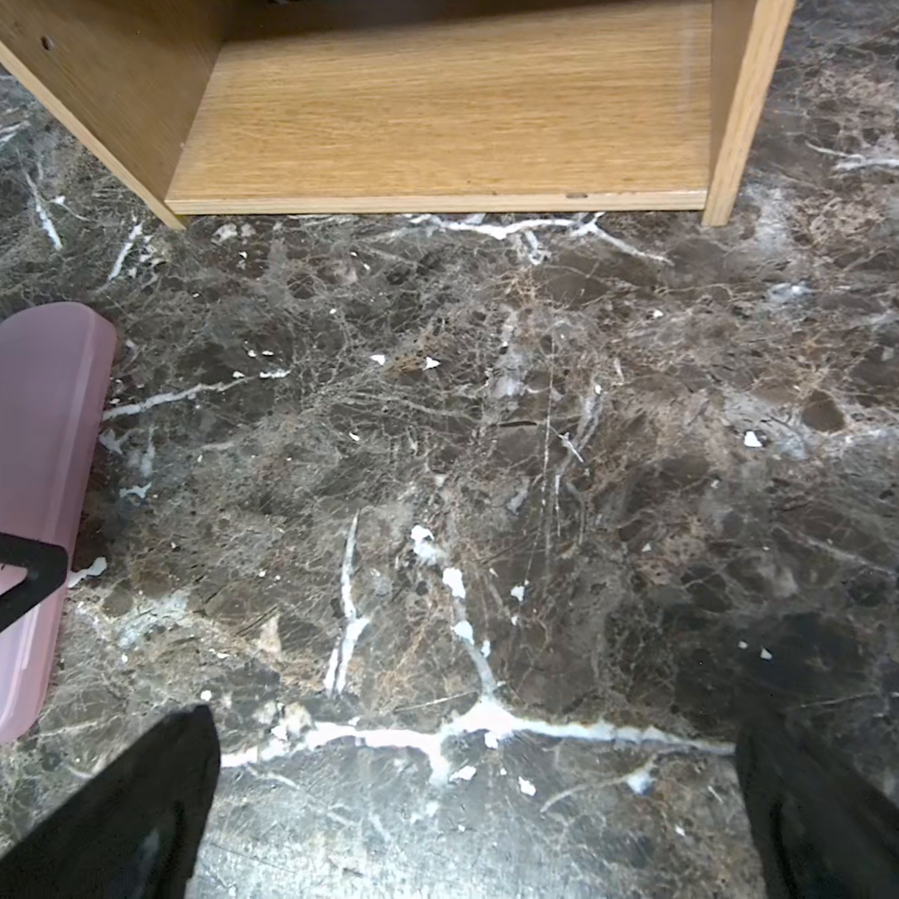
Estimate the straight-line distance from the gripper tips to the pink case @ (27,438). Reply in plain English.
Answer:
The pink case @ (27,438) sits 12 inches from the gripper's fingertips.
